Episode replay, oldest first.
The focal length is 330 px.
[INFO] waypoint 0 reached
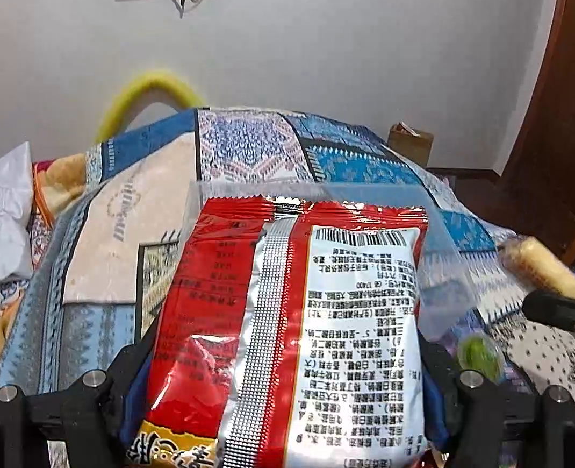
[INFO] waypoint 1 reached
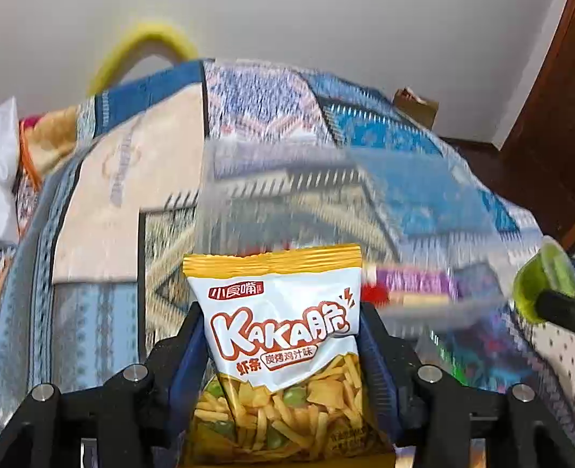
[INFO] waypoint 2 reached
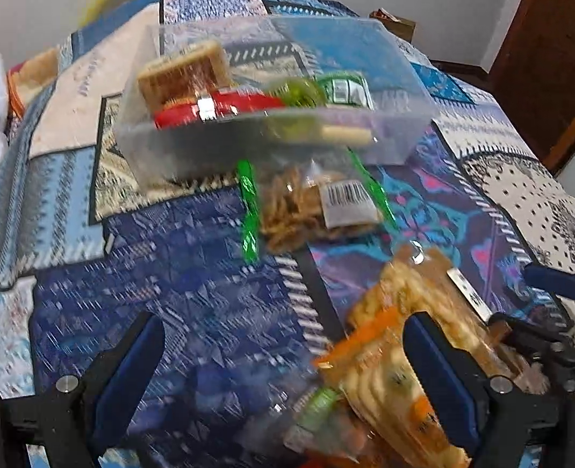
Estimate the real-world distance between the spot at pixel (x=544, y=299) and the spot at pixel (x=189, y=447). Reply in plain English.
Taking depth into account, the spot at pixel (x=544, y=299) and the spot at pixel (x=189, y=447) are 29.0 cm apart.

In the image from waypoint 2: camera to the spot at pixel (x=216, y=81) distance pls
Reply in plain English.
The distance from the camera to the spot at pixel (x=216, y=81) is 24.1 cm.

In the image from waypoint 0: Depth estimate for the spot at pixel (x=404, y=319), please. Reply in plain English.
The image puts the spot at pixel (x=404, y=319) at a depth of 8.4 cm.

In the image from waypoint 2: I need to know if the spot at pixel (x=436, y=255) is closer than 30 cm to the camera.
Yes

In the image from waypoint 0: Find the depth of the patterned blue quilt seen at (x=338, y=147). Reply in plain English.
From where the picture was taken, the patterned blue quilt seen at (x=338, y=147) is about 56.0 cm away.

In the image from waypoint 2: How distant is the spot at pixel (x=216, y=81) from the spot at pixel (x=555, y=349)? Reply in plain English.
Measured point to point, the spot at pixel (x=555, y=349) and the spot at pixel (x=216, y=81) are 29.2 cm apart.

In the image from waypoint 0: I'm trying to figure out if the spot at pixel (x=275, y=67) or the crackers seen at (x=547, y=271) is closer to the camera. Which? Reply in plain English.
When the spot at pixel (x=275, y=67) and the crackers seen at (x=547, y=271) are compared by distance to the camera, the closer is the crackers seen at (x=547, y=271).

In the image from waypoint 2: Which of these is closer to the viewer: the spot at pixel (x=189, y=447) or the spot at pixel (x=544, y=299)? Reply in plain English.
Weighing the spot at pixel (x=189, y=447) against the spot at pixel (x=544, y=299) for camera distance, the nearer is the spot at pixel (x=189, y=447).

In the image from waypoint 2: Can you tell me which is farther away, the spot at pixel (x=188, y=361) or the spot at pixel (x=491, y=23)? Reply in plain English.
Out of the spot at pixel (x=188, y=361) and the spot at pixel (x=491, y=23), the one further from the camera is the spot at pixel (x=491, y=23).

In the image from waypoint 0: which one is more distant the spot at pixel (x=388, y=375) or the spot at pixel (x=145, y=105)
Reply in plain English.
Of the spot at pixel (x=388, y=375) and the spot at pixel (x=145, y=105), the camera is farther from the spot at pixel (x=145, y=105).

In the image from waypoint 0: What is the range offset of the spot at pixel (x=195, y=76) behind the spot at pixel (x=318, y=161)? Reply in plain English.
Compared with the spot at pixel (x=318, y=161), the spot at pixel (x=195, y=76) is farther from the lens by 64.9 cm.

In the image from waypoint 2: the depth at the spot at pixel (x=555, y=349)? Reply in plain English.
From the lens, the spot at pixel (x=555, y=349) is about 11.9 cm away.

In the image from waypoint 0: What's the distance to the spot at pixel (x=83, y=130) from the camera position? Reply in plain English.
The spot at pixel (x=83, y=130) appears at a camera distance of 114.0 cm.

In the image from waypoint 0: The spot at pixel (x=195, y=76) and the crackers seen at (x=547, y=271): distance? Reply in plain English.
The straight-line distance between the spot at pixel (x=195, y=76) and the crackers seen at (x=547, y=271) is 130.5 cm.

